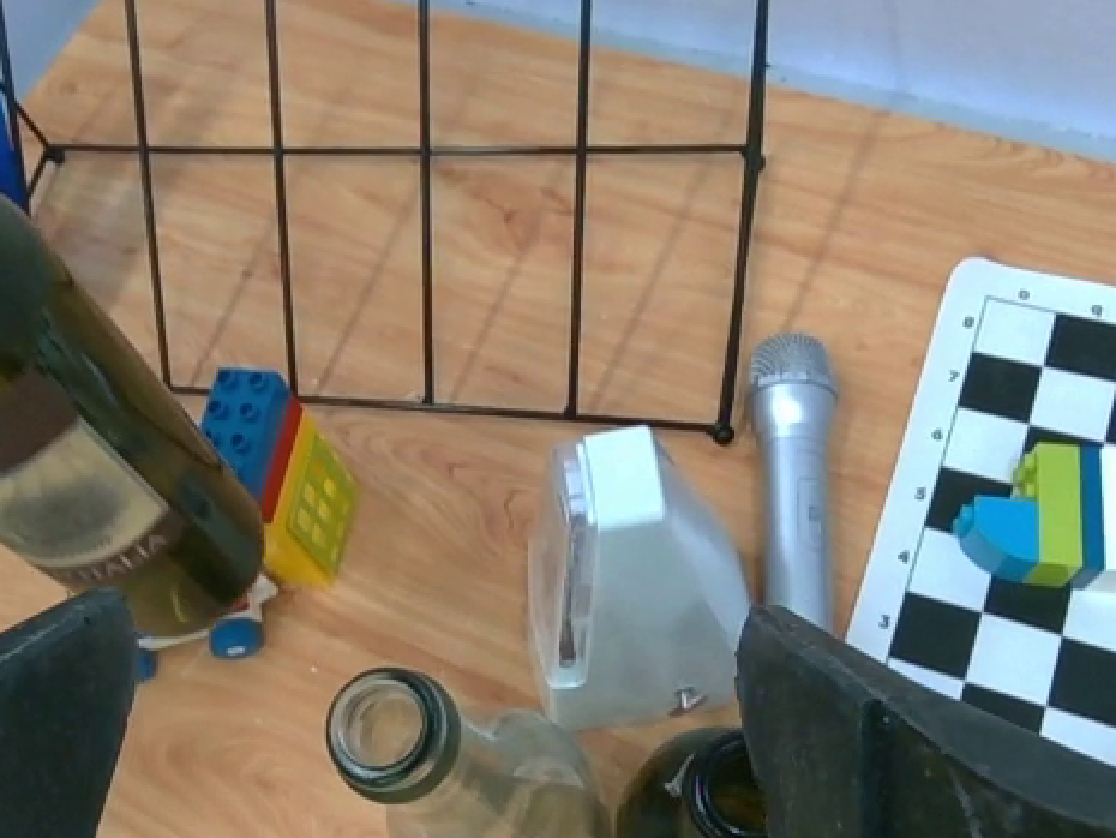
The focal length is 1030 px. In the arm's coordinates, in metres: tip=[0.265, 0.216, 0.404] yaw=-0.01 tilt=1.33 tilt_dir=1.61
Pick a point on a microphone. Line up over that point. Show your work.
Microphone: at (790, 358)
Where the gripper would land: (579, 833)
Error right in the picture ~ 0.112 m
Error up in the picture ~ 0.248 m
Picture right, in the arm's axes = (cos(yaw), sin(yaw)) = (cos(-0.01), sin(-0.01)) = (1.000, -0.010)
Picture up, in the arm's axes = (-sin(yaw), cos(yaw)) = (0.010, 1.000)
Move = error right * picture right + error up * picture up = 0.112 * (1.000, -0.010) + 0.248 * (0.010, 1.000) = (0.114, 0.247) m
New position = tip + move = (0.265, 0.216) + (0.114, 0.247) = (0.379, 0.463) m
Length of the move = sqrt(0.114**2 + 0.247**2) = 0.272 m
Lined up before moving (within 0.02 m)? 0.272 >= 0.02, so no
